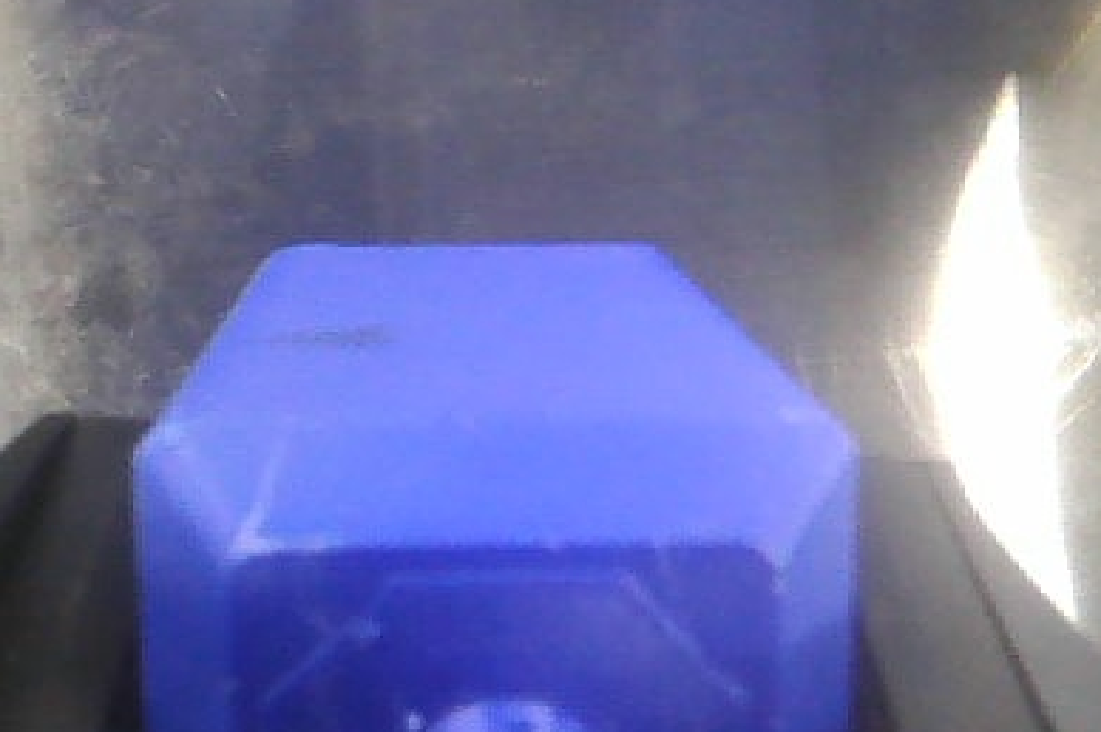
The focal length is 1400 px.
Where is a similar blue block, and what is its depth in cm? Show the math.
Location: (500, 526)
Opposite edges: (143, 612), (852, 612)
Size in the image = 852 − 143 = 709 px
True size ≈ 4.2 cm
Depth = focal length × true size / size in the image = 1400 × 4.2 / 709 = 8.3 cm
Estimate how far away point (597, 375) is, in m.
0.10
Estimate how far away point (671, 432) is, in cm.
8.4
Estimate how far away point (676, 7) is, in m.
0.43
